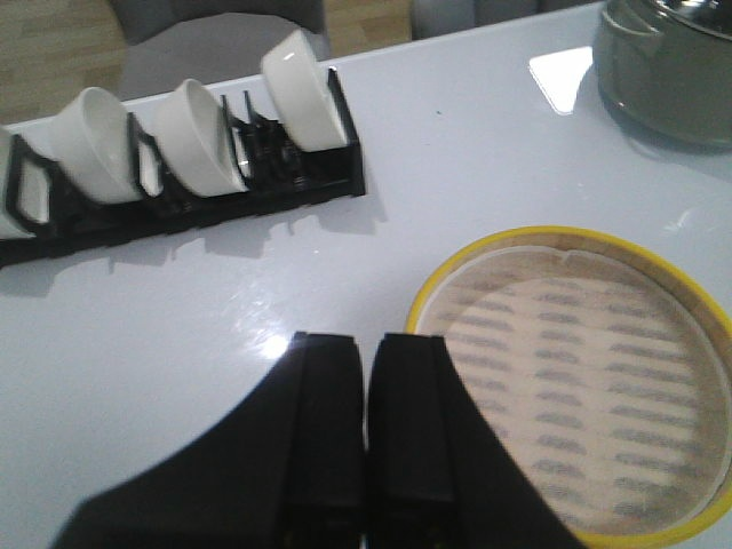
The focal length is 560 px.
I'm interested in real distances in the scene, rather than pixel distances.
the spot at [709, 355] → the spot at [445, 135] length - 37 cm
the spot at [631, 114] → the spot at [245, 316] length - 46 cm
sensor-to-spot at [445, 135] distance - 66 cm
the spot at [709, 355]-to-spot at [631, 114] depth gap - 24 cm
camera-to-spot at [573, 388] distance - 39 cm
